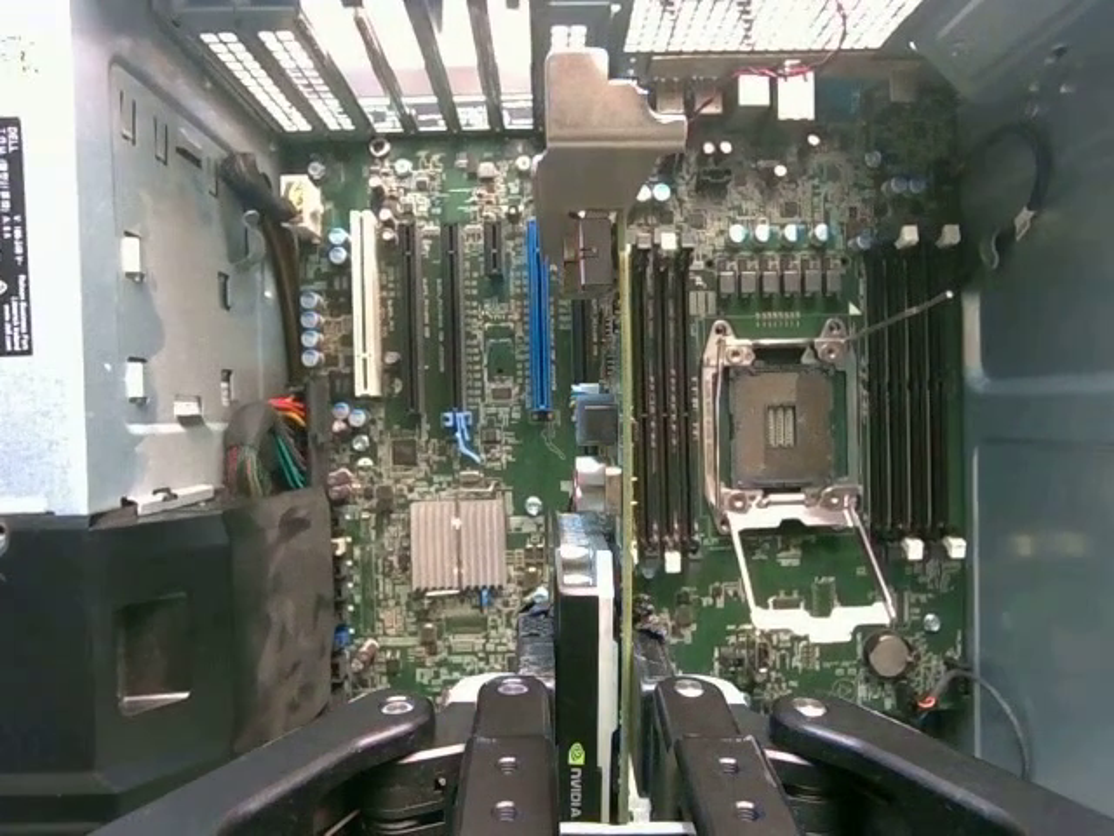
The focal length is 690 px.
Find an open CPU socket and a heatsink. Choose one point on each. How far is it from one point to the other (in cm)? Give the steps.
Open CPU socket: at (778, 420), depth ~ 33.2 cm
Heatsink: at (456, 539), depth ~ 32.8 cm
Difference in the image plane ~ 16.5 cm
Depth difference = 33.2 - 32.8 = 0.4 cm
Total distance = sqrt(difference in the image plane**2 + depth difference**2) = sqrt(16.5**2 + 0.4**2) = 16.5 cm
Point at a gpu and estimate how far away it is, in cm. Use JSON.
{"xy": [587, 610], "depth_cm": 12.1}
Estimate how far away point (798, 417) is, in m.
0.332
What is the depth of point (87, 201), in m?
0.191
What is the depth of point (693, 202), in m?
0.332
